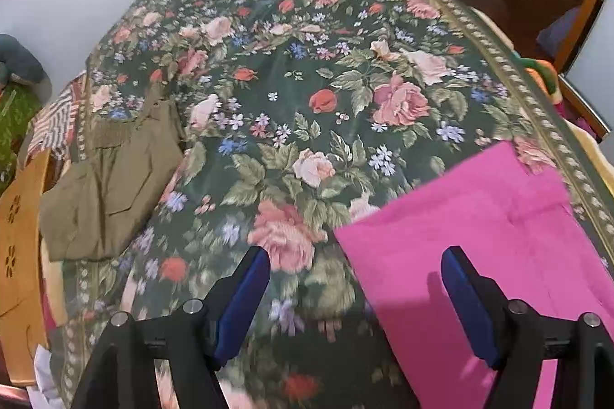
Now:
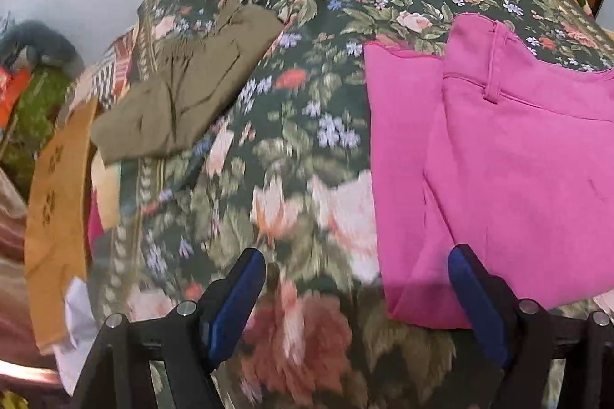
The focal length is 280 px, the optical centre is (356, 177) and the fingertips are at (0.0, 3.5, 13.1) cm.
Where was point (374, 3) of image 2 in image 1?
[273, 137]
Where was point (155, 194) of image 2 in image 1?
[92, 299]
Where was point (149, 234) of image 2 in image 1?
[92, 337]
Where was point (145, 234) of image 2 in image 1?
[88, 337]
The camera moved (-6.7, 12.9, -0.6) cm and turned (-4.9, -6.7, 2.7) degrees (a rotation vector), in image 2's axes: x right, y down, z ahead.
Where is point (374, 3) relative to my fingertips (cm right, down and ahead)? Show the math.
Same point in image 1: (273, 137)
Lens distortion: too large to triangulate
Estimated depth ≈ 25.3 cm
Right of the camera ≈ 1.9 cm
Down from the camera ≈ -18.4 cm
From the fingertips = (right, down, depth) - fingertips = (1.9, -18.4, 25.3) - (0.0, 3.5, 13.1) = (1.9, -21.9, 12.2) cm
Would the fingertips close on that exact spot? no
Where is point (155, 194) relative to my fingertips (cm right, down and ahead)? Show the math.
Same point in image 1: (92, 299)
Lens distortion: too large to triangulate
Estimated depth ≈ 25.6 cm
Right of the camera ≈ -22.6 cm
Down from the camera ≈ 1.9 cm
From the fingertips = (right, down, depth) - fingertips = (-22.6, 1.9, 25.6) - (0.0, 3.5, 13.1) = (-22.6, -1.6, 12.5) cm
Would the fingertips close on that exact spot? no
